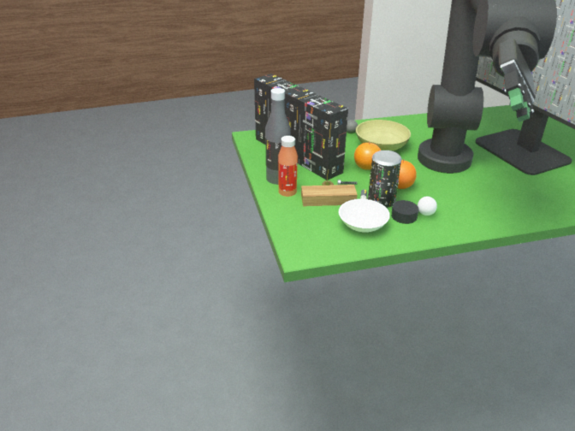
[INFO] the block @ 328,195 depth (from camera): 4.2 ft
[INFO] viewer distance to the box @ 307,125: 4.5 ft
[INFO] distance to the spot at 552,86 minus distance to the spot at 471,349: -2.2 ft
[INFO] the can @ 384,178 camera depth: 4.0 ft
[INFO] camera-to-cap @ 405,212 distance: 4.0 ft
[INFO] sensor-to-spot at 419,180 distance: 4.5 ft
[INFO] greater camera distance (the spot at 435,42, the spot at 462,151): the spot at 435,42
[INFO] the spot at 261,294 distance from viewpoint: 7.5 ft
